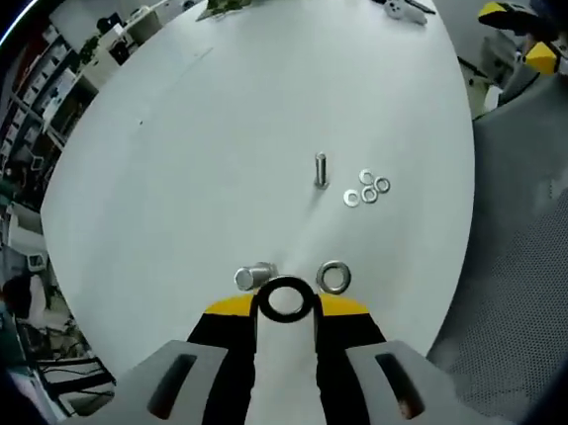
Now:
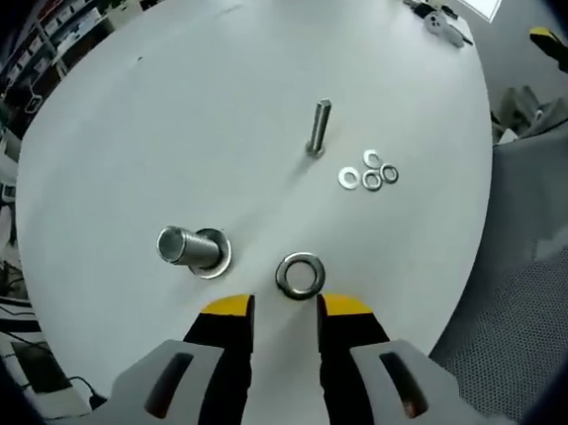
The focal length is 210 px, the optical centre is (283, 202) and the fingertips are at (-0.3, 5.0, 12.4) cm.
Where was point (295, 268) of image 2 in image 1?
[329, 273]
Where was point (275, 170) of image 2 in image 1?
[294, 206]
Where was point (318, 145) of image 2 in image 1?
[322, 180]
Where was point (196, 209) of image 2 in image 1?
[240, 247]
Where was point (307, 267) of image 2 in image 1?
[337, 271]
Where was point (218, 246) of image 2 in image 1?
[267, 270]
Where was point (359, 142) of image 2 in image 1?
[353, 165]
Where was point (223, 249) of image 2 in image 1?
[271, 272]
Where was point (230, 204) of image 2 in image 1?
[266, 239]
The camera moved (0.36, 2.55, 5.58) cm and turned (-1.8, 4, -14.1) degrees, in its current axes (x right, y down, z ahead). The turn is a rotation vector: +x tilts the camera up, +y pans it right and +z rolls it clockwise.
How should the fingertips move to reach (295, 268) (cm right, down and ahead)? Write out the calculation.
In image 1: (329, 273)
Lens distortion: small
Without the rotation = (329, 273) rotated by (1.8, -4, 14.1) degrees = (296, 272)
Shift in y = 272 - 268 = 4 px, too small to triangulate
Estimated depth ≈ 15.1 cm
Right of the camera ≈ 0.9 cm
Down from the camera ≈ 4.9 cm
From the fingertips = (right, down, depth) - fingertips = (0.9, 4.9, 15.1) - (-0.3, 5.0, 12.4) = (1.2, -0.1, 2.7) cm
Between the fingers? no
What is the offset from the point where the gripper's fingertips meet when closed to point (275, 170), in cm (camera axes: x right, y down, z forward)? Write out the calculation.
In image 1: (294, 206)
Lens distortion: small
Without the rotation = (294, 206) rotated by (1.8, -4, 14.1) degrees = (279, 200)
Shift in y = 200 - 170 = 30 px
Pixels from centre = 200 - 202 = -2 px
Depth = (focal length * move down - pixels from centre * move ahead) / shift = (210 * 2.55 - (-2) * 5.58) / 30 = (535.5 - (-11.16)) / 30 = 546.66 / 30 = 18.2 cm
Right of the camera = (x - centre x) * depth / focal length = (275 - 283) * 18.2 / 210 = -0.7 cm
Down from the camera = (y - centre y) * depth / focal length = (170 - 202) * 18.2 / 210 = -2.8 cm
From the fingertips = (right, down, depth) - fingertips = (-0.7, -2.8, 18.2) - (-0.3, 5.0, 12.4) = (-0.4, -7.8, 5.8) cm
Between the fingers? no
